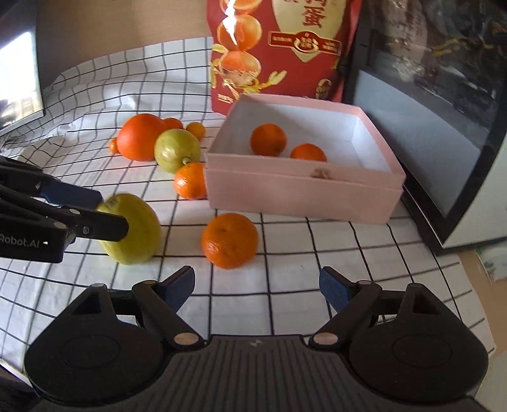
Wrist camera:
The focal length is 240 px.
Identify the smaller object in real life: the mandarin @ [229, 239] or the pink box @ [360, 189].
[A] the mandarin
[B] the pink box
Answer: A
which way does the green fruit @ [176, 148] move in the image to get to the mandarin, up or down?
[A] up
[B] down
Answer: B
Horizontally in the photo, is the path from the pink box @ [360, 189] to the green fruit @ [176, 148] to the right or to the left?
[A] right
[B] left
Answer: B
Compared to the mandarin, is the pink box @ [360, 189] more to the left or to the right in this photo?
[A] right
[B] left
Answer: A
